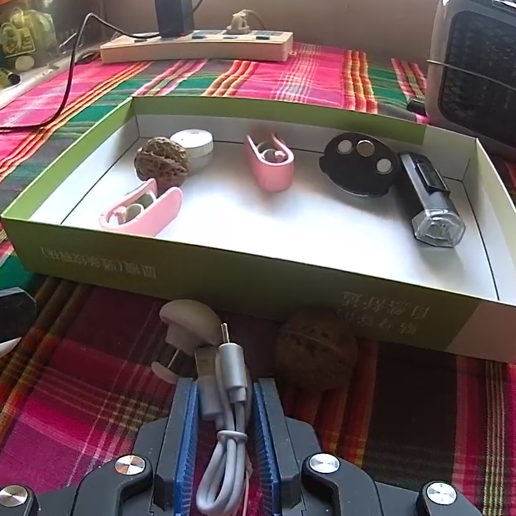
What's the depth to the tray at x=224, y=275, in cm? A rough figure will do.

About 14cm.

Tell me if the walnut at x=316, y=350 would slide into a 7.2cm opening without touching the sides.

Yes.

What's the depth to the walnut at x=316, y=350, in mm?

About 123mm.

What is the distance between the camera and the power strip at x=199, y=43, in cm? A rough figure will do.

About 40cm.

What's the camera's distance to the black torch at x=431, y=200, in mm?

About 172mm.

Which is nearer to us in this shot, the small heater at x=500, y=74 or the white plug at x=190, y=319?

The white plug.

